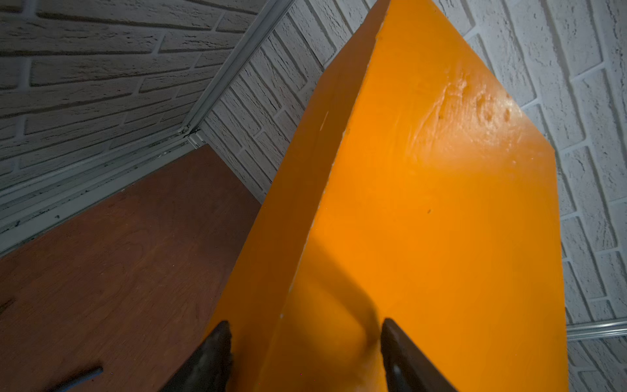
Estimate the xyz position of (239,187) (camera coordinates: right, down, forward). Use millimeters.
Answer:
(-214, -39, 680)

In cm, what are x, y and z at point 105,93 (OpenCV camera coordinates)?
(-29.1, -14.6, 31.5)

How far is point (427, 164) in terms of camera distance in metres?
0.122

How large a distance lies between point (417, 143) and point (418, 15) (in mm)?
82

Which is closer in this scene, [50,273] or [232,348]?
[232,348]

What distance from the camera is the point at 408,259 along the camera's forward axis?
105 millimetres

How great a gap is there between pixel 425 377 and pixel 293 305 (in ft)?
0.147

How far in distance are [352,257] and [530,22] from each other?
59.4cm

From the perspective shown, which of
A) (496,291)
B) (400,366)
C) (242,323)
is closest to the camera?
(400,366)

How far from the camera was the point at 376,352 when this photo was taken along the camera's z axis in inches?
3.57

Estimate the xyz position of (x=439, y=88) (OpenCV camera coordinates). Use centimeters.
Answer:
(8.2, -6.6, 13.7)

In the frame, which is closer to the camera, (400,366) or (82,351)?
(400,366)

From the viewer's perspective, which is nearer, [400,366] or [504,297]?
[400,366]

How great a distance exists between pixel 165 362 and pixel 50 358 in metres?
0.149

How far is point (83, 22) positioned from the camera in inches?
8.58

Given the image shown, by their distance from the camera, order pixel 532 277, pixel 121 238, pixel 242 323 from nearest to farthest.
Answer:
1. pixel 242 323
2. pixel 532 277
3. pixel 121 238

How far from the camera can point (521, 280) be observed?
151 millimetres

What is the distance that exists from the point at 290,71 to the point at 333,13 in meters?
0.151

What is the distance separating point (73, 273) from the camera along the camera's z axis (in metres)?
0.350

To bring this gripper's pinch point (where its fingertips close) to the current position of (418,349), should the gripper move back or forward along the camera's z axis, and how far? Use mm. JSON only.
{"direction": "back", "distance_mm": 23}

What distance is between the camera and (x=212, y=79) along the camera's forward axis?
54.3cm

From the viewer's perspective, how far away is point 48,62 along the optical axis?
0.734 ft

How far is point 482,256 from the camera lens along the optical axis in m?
0.134

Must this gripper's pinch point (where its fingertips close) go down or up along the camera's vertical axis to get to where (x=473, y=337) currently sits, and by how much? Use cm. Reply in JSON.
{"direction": "down", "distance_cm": 1.9}

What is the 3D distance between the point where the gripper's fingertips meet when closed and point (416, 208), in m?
0.075

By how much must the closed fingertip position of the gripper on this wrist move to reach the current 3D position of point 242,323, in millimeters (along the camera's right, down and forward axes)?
(-29, 0, 1)

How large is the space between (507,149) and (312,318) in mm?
192
